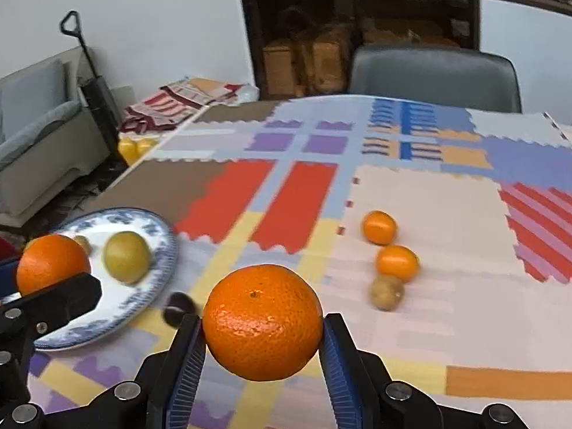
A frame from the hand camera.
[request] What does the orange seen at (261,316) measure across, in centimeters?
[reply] 3.9 centimeters.
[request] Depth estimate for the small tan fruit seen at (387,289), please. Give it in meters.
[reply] 0.262 meters.
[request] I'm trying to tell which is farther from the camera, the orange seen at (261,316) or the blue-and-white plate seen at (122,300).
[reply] The blue-and-white plate.
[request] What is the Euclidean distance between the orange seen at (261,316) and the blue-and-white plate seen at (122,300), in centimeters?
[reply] 24.8 centimeters.
